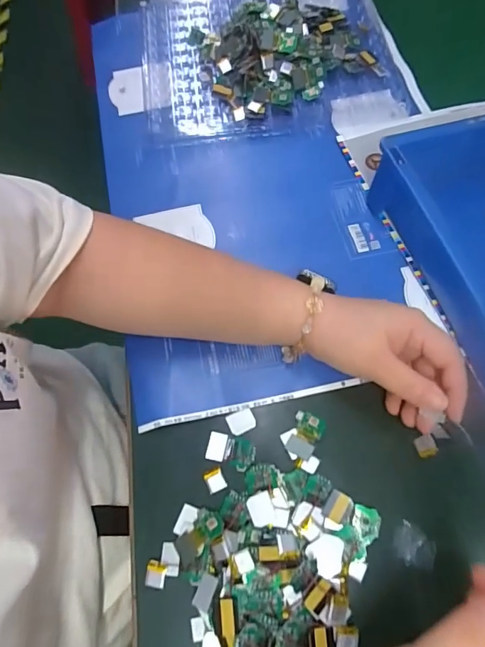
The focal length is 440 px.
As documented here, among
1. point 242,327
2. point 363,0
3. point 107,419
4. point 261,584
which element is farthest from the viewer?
point 363,0

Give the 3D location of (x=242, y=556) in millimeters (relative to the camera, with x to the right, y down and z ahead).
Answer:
(0, 162, 305)

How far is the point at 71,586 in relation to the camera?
0.300 metres

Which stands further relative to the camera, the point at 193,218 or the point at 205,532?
the point at 193,218

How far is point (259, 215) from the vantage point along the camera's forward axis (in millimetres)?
440

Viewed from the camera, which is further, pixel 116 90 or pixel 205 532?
pixel 116 90

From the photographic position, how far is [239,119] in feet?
1.604

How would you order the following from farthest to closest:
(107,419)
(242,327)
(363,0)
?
(363,0) → (107,419) → (242,327)

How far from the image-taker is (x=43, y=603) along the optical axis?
0.255 metres

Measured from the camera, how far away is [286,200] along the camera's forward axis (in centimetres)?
44.2

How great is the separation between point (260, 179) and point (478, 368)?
0.273 m

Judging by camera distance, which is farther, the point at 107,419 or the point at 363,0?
the point at 363,0

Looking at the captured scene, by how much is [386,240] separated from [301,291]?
140 millimetres

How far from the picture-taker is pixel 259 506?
0.326 metres

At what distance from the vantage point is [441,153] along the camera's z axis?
396 millimetres

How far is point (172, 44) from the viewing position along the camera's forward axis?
1.793ft

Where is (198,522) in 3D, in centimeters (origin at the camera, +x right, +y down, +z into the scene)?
(-3.3, 15.0, 32.9)

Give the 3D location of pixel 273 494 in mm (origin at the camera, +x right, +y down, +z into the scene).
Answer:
(23, 130, 332)

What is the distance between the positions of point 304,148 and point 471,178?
0.169 metres

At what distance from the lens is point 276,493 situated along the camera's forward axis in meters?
0.333

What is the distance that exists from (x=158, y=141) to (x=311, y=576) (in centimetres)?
43.6

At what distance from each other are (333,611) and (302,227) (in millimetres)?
323

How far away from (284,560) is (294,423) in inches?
3.96
